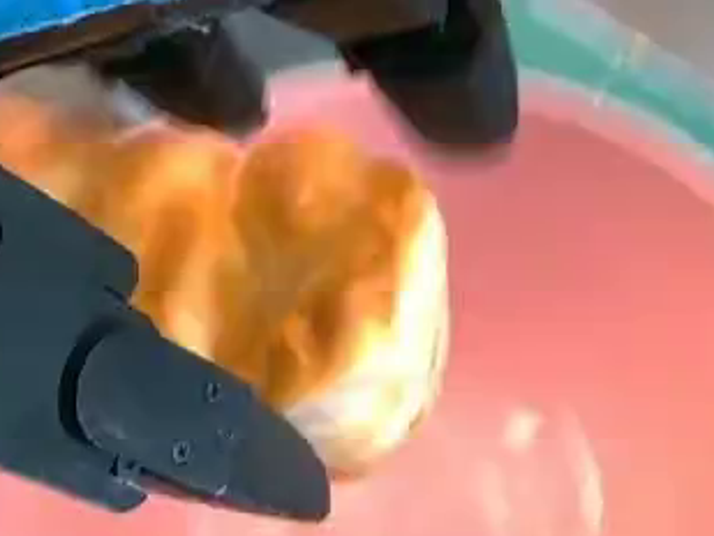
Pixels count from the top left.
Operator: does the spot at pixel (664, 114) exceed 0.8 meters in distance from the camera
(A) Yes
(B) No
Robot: (B) No
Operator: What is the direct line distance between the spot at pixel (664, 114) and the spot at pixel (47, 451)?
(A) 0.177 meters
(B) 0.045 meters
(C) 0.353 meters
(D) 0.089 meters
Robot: (C) 0.353 meters
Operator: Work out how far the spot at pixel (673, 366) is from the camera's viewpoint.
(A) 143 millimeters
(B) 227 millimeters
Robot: (B) 227 millimeters
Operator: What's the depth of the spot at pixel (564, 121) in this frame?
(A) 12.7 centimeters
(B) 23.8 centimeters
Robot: (B) 23.8 centimeters
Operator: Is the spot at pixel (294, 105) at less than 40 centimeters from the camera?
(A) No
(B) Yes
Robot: (B) Yes
